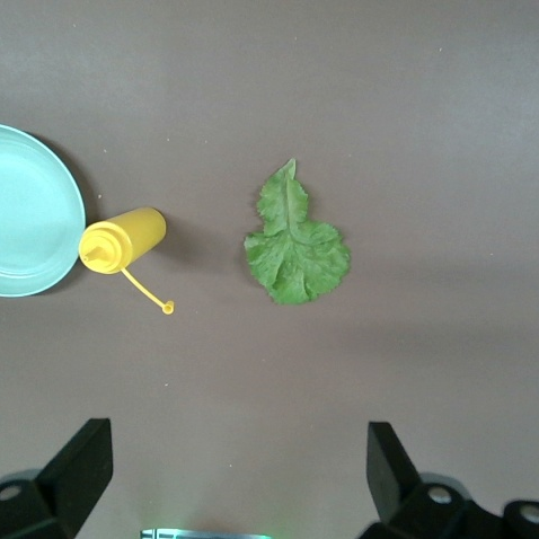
(1) By how much should the gripper move forward to bring its tips level with the yellow squeeze bottle? A rough figure will do.
Solution: 22 centimeters
(2) Which way must you shift to be aligned with the yellow squeeze bottle: left or right?
Solution: left
(3) Per the end effector's camera, does it need to go up or down to point at the yellow squeeze bottle?
Solution: up
